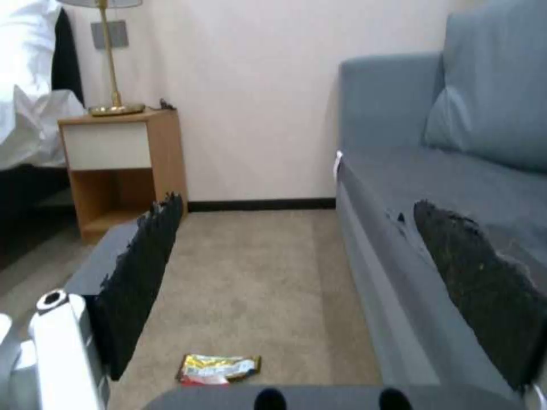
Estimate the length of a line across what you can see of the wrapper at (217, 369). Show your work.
Actual span: about 19.9 cm
Endpoints: (180, 369), (259, 371)
Apparent span = sqrt((259 - 180)^2 + (371 - 369)^2) = 79 px
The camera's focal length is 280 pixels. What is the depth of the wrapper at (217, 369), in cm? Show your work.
Distance = focal length * actual span / apparent span = 280 * 19.9 / 79 = 70.5 cm
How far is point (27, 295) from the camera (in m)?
0.989
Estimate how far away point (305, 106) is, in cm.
141.7
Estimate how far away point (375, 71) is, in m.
1.222
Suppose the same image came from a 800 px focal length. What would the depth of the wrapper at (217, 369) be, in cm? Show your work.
Distance = focal length * actual span / apparent span = 800 * 19.9 / 79 = 201.5 cm
